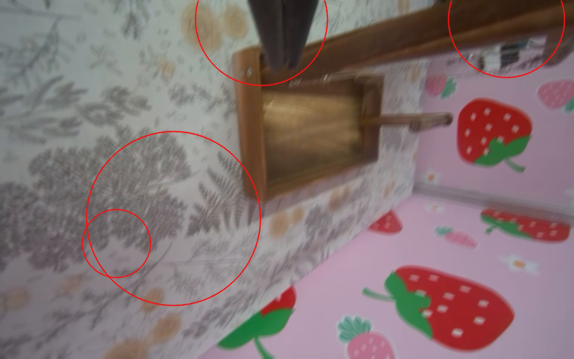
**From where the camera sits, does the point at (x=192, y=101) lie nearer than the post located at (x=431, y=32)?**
no

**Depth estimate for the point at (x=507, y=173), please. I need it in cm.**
66.5 cm

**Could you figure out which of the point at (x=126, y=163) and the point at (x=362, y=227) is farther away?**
the point at (x=362, y=227)

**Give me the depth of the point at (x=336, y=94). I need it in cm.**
38.3 cm

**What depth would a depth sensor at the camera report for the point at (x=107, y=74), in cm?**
17.7 cm

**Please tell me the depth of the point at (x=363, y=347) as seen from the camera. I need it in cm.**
31.0 cm

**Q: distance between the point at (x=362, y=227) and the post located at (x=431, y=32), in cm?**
46.2 cm

